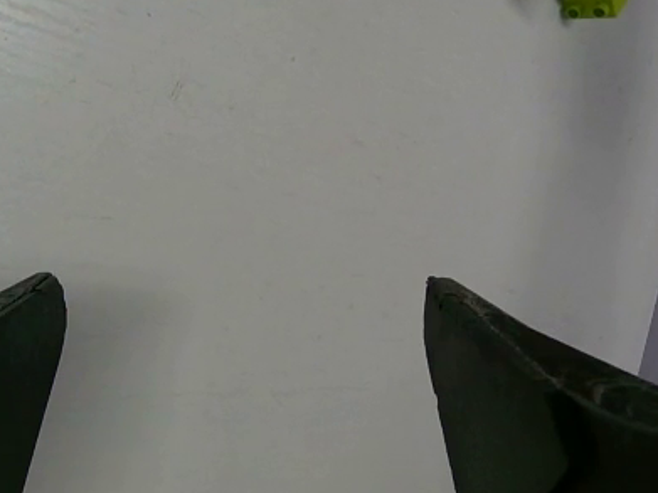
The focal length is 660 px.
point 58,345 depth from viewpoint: 6 in
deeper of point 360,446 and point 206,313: point 360,446
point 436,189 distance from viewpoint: 14 in
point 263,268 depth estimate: 11 in
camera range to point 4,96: 7 in
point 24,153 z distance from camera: 7 in
